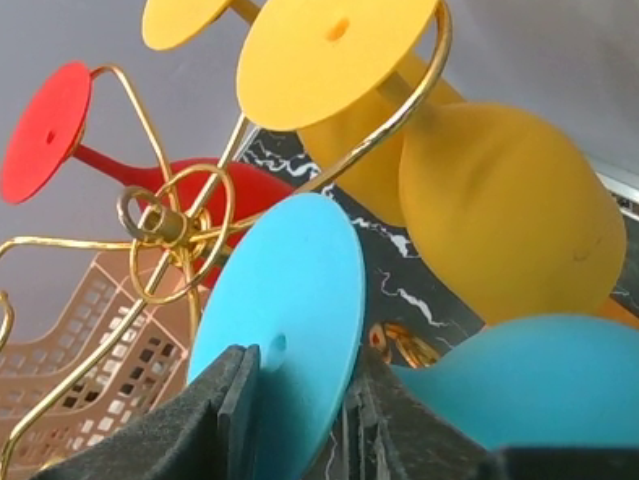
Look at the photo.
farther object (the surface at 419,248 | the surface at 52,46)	The surface at 52,46.
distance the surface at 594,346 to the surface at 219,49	27.5 inches.
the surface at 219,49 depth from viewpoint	30.5 inches.
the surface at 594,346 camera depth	5.9 inches.
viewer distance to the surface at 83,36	27.2 inches.
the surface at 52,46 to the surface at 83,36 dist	1.3 inches.
